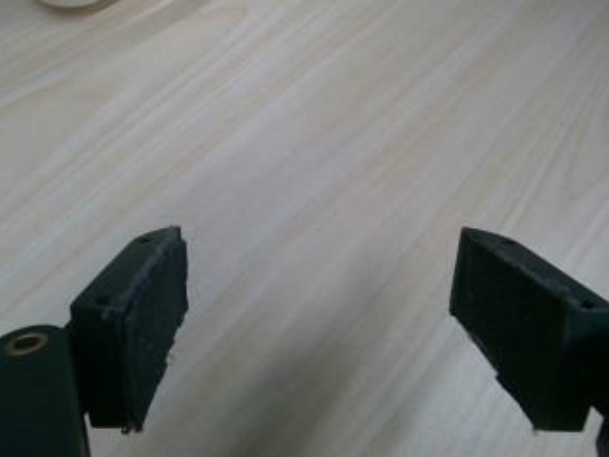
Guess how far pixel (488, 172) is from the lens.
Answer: about 17.4 centimeters
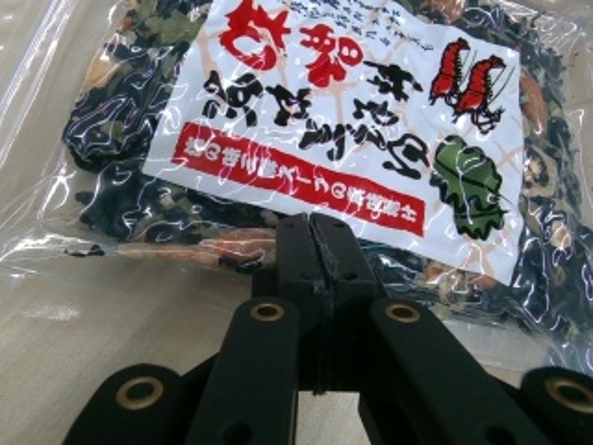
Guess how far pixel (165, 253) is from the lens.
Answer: about 10.8 centimeters
